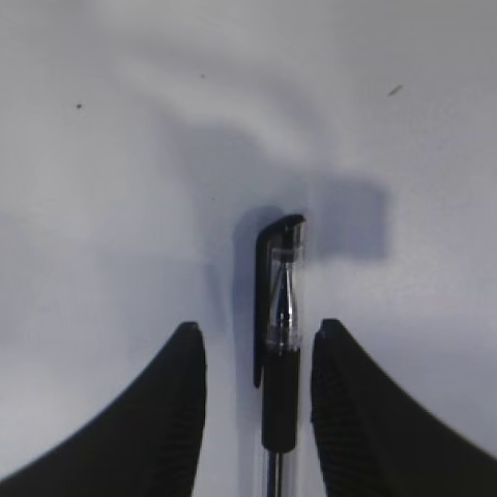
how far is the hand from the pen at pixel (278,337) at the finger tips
2.3 centimetres
